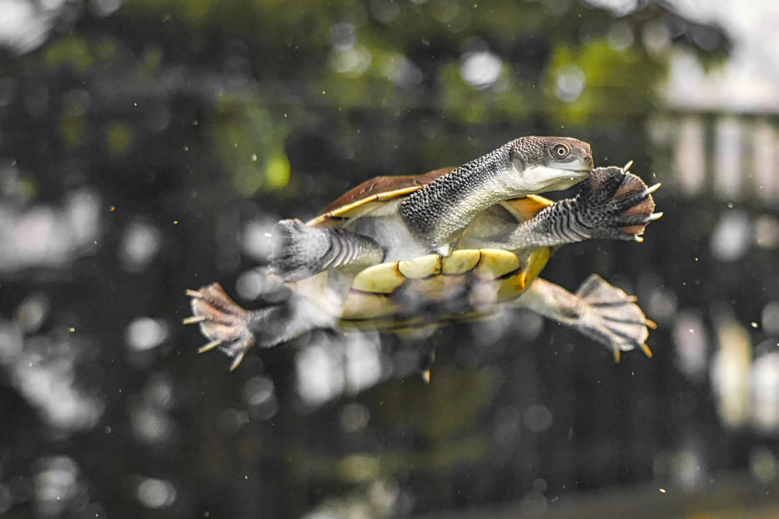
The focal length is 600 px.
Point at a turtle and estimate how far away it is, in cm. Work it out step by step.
Pixel: (448, 253)
Edges: (192, 304), (659, 215)
Size in pixels = √((659 − 192)² + (304 − 215)²) = 475 px
Real size ≈ 22.0 cm
Distance = focal length × real size ÷ size in pixels = 600 × 22.0 ÷ 475 = 27.8 cm
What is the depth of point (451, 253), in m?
0.265
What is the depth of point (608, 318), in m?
0.372
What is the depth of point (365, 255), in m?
0.276
